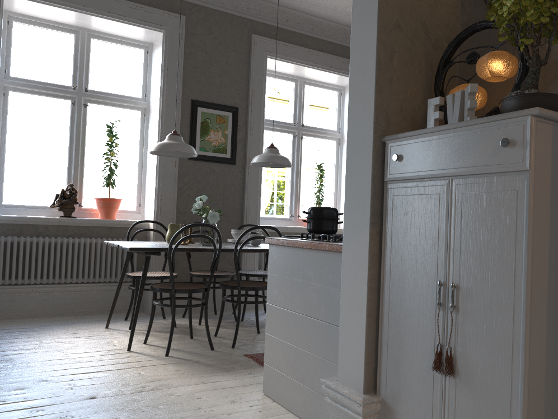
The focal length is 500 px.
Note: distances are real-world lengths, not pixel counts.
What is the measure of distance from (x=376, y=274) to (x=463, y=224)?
46 cm

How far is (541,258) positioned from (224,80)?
4.36 meters

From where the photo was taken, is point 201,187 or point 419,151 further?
point 201,187

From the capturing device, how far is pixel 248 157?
5.37 metres

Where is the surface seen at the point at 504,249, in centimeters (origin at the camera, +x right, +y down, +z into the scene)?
(67, 12, 144)

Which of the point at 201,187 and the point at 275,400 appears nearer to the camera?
the point at 275,400

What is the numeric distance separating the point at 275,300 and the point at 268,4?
383cm

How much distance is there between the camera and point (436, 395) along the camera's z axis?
5.37 feet

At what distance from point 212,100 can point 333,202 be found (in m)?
2.15

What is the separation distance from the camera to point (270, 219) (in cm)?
598

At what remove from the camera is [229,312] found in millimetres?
5091

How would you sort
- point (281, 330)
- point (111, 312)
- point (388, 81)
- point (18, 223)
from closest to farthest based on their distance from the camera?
point (388, 81)
point (281, 330)
point (111, 312)
point (18, 223)

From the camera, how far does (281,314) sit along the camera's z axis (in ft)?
8.48

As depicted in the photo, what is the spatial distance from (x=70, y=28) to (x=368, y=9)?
388cm

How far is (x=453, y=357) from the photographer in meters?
1.59

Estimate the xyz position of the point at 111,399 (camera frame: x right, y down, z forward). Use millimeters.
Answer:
(-852, 969, 2567)

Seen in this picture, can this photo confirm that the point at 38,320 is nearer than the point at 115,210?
Yes

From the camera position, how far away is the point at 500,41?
1636 mm

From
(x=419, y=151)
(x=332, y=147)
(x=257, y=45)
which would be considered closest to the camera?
(x=419, y=151)

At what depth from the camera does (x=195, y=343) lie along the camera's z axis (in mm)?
3791

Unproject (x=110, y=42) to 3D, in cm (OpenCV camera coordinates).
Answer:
(-170, -169, 510)

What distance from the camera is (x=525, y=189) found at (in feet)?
4.57

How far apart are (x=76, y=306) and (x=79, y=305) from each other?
0.08 feet
